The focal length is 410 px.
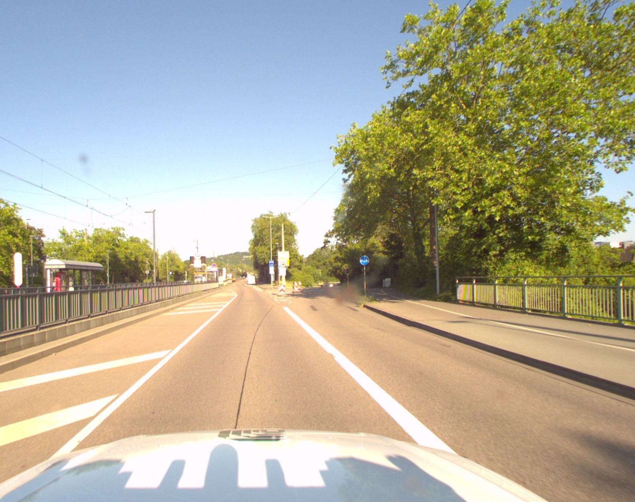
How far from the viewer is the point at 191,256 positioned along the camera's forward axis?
1385 inches

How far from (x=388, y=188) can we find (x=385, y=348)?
2339 centimetres

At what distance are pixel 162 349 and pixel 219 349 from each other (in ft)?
4.23

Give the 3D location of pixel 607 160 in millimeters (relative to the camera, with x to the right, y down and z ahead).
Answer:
(10432, -3235, 17555)

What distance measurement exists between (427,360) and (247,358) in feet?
11.1

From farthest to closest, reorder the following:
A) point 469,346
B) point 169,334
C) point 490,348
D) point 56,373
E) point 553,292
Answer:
point 553,292 > point 169,334 > point 469,346 > point 490,348 > point 56,373

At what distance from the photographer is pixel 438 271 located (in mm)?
25472

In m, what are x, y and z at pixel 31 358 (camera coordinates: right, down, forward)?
(-5.40, 2.00, 6.79)

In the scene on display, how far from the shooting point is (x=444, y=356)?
8.61m

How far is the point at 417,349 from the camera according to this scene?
9410mm

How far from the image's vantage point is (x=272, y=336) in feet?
36.0

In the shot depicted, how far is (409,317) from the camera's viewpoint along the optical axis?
15.5 m

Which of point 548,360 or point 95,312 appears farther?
point 95,312

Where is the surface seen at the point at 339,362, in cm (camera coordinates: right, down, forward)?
(35, 203, 762)

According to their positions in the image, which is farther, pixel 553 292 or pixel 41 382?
pixel 553 292

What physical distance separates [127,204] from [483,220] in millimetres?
22737

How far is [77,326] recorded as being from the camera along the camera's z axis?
9754 mm

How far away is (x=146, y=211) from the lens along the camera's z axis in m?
19.9

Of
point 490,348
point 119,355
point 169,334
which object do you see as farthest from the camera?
point 169,334

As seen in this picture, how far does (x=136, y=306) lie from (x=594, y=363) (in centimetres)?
1528

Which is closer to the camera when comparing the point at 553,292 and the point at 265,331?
the point at 265,331

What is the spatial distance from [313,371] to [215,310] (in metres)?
14.6

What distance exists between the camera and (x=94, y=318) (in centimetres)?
1119
